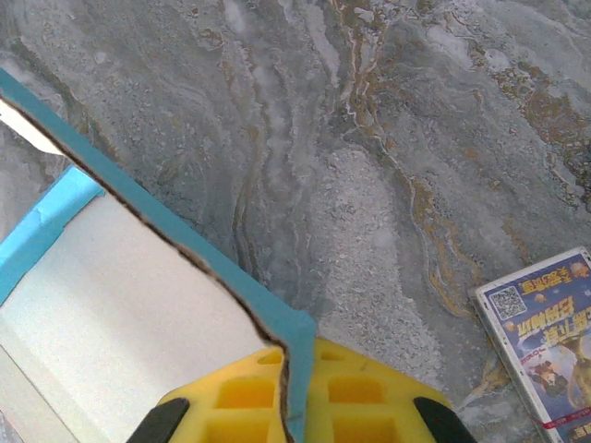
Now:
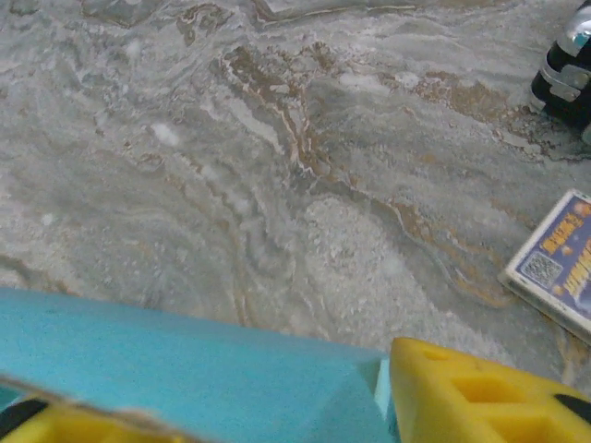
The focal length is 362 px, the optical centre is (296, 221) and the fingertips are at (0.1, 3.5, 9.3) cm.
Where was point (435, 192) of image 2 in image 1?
[458, 189]
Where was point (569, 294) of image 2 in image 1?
[517, 334]
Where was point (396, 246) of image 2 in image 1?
[396, 223]
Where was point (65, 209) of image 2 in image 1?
[118, 54]
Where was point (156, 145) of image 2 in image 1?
[221, 24]
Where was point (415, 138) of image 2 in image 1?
[468, 128]
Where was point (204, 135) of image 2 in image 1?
[271, 33]
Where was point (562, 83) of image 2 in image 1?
out of view
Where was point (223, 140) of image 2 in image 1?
[286, 47]
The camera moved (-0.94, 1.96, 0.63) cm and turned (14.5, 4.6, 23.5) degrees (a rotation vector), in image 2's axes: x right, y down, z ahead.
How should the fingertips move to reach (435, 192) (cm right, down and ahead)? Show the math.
Same point in image 1: (458, 189)
Lens distortion: small
Corrected for the turn = (458, 189) rotated by (-14.5, -4.6, -23.5) degrees = (417, 224)
Parallax in y = 224 - 192 = 32 px
Pixels from centre = 224 - 221 = 3 px
Depth = (focal length * move down - pixels from centre * move ahead) / parallax = (362 * 1.96 - 3 * 0.63) / 32 = (709.52 - 1.89) / 32 = 707.63 / 32 = 22.1 cm
Right of the camera = (x - centre x) * depth / focal length = (435 - 296) * 22.1 / 362 = 8.5 cm
Down from the camera = (y - centre y) * depth / focal length = (192 - 221) * 22.1 / 362 = -1.8 cm
Offset = (right, down, depth) - fingertips = (8.5, -1.8, 22.1) - (0.1, 3.5, 9.3) = (8.4, -5.3, 12.8) cm
Is that point where the fingertips would close? no
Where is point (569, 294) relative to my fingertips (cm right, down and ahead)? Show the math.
Same point in image 1: (517, 334)
Lens distortion: small
Corrected for the turn = (517, 334) rotated by (-14.5, -4.6, -23.5) degrees = (541, 333)
Parallax in y = 333 - 294 = 39 px
Pixels from centre = 333 - 221 = 112 px
Depth = (focal length * move down - pixels from centre * move ahead) / parallax = (362 * 1.96 - 112 * 0.63) / 39 = (709.52 - 70.56) / 39 = 638.96 / 39 = 16.4 cm
Right of the camera ≈ 12.5 cm
Down from the camera ≈ 3.4 cm
Offset = (right, down, depth) - fingertips = (12.5, 3.4, 16.4) - (0.1, 3.5, 9.3) = (12.4, -0.1, 7.1) cm
Is that point where the fingertips would close? no
